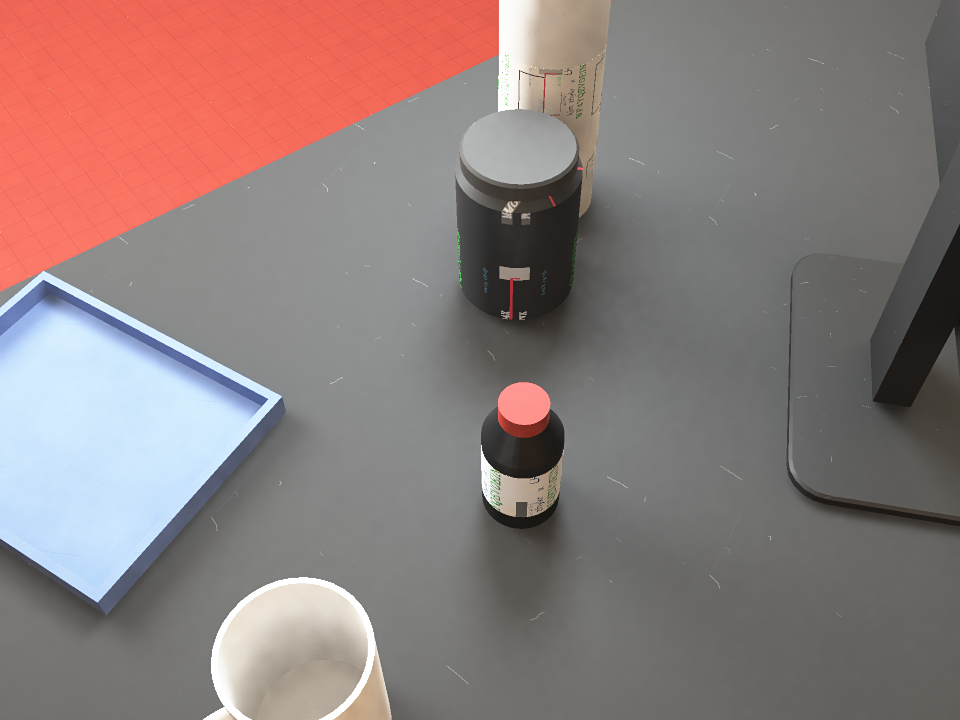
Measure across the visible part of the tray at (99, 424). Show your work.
Real size ~ 18.0 cm
Endpoints: (15, 554), (160, 333)
Apparent size = sqrt((160 - 15)**2 + (554 - 333)**2) = 264 px
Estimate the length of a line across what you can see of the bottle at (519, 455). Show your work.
Real size ~ 4.8 cm
Endpoints: (481, 455), (562, 455)
Apparent size = 562 - 481 = 81 px
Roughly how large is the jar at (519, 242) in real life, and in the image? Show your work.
Real size ~ 14.9 cm
Endpoints: (519, 109), (519, 319)
Apparent size = 319 - 109 = 210 px
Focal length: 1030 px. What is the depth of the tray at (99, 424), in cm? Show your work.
Distance = focal length * real size / apparent size = 1030 * 18.0 / 264 = 70.2 cm
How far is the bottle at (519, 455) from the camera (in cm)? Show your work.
Distance = focal length * real size / apparent size = 1030 * 4.8 / 81 = 61.0 cm
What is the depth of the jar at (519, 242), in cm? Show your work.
Distance = focal length * real size / apparent size = 1030 * 14.9 / 210 = 73.1 cm
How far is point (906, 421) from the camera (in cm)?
69.1
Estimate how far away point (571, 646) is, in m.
0.608
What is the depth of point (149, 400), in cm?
71.7
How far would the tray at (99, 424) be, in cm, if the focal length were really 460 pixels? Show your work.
Distance = focal length * real size / apparent size = 460 * 18.0 / 264 = 31.4 cm
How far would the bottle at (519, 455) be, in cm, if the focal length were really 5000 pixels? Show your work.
Distance = focal length * real size / apparent size = 5000 * 4.8 / 81 = 296.3 cm
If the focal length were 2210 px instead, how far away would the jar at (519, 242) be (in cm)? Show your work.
Distance = focal length * real size / apparent size = 2210 * 14.9 / 210 = 156.8 cm
